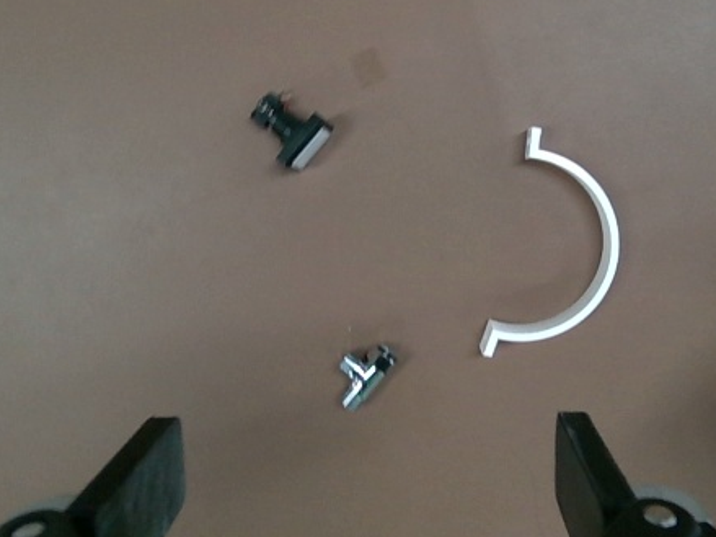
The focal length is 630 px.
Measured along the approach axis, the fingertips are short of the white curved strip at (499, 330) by 0.357 metres.
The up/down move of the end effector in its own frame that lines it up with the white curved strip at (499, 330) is 0.086 metres down.
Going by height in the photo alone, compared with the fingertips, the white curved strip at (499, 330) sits higher.
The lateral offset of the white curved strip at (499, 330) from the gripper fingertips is 0.082 metres to the right.
